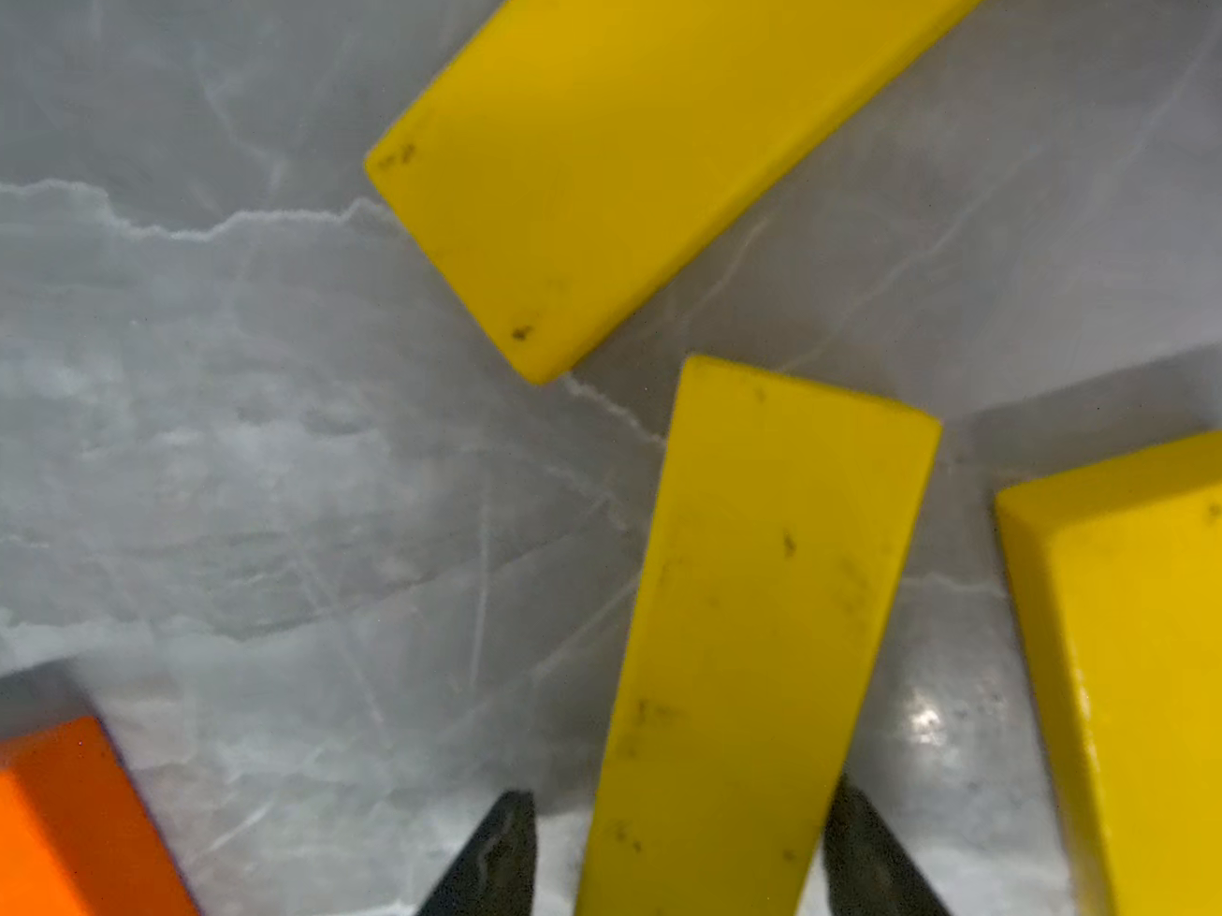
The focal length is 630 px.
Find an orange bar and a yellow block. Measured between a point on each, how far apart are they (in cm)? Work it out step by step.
Orange bar: at (24, 850), depth ≈ 9.4 cm
Yellow block: at (797, 464), depth ≈ 7.3 cm
Difference in the image plane ≈ 12.3 cm
Depth difference = 9.4 − 7.3 = 2.1 cm
Distance = √(difference in the image plane² + depth difference²) = √(12.3² + 2.1²) = 12.5 cm
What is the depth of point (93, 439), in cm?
9.5
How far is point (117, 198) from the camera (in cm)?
8.7
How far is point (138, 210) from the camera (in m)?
0.087
